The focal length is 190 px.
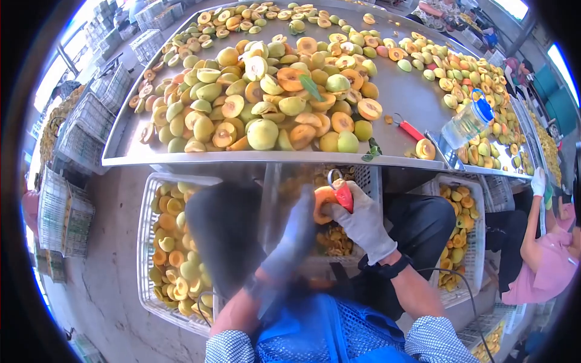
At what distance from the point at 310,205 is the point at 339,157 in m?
0.14

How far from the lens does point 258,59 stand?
33.7 centimetres

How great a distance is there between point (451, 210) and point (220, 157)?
0.54 m

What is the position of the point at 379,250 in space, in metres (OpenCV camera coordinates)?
(0.123, 0.110, 0.283)

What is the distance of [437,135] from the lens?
18.35 inches

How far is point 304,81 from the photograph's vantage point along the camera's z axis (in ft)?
1.17

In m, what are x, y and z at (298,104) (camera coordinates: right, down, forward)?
(-0.016, -0.164, 0.353)

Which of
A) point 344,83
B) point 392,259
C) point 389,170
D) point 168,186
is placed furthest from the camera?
point 389,170

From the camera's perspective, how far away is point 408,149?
45.4 centimetres

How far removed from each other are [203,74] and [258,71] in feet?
0.45

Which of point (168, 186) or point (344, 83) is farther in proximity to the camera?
point (168, 186)

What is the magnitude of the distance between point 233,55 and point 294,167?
0.52 metres

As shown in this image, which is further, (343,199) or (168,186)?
(168,186)

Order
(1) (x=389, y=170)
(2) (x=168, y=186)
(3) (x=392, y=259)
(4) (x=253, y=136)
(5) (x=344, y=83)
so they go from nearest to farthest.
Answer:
(3) (x=392, y=259) < (4) (x=253, y=136) < (5) (x=344, y=83) < (2) (x=168, y=186) < (1) (x=389, y=170)

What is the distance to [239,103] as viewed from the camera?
367mm

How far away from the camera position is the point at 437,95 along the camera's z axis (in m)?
0.54

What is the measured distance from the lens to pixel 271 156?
14.53 inches

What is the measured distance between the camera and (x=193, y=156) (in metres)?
0.36

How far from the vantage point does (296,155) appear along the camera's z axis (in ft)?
1.22

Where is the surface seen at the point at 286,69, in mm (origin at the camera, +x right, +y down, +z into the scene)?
(-44, -266, 370)

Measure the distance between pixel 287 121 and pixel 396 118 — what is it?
1.106 feet

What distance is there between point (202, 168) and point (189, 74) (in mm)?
307
